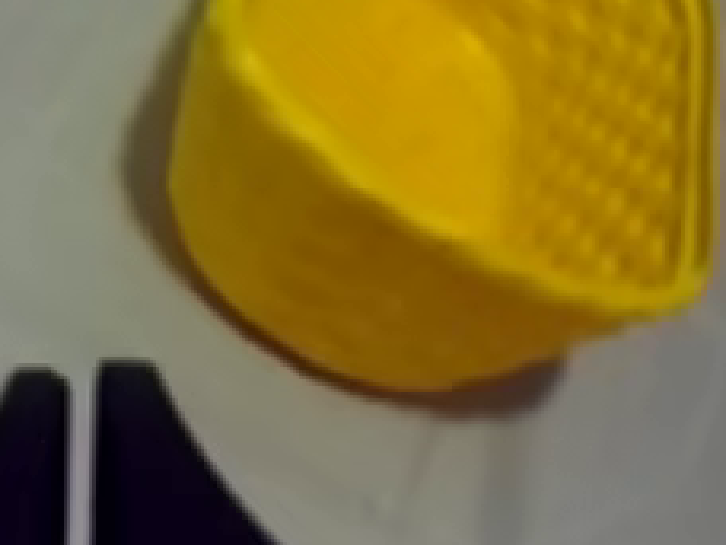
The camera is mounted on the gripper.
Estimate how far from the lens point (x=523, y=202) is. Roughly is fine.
490 millimeters

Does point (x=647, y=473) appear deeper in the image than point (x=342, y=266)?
yep

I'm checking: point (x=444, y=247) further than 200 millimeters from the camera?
yep

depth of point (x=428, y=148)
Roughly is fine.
494 millimeters

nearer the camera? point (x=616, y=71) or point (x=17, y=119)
point (x=17, y=119)

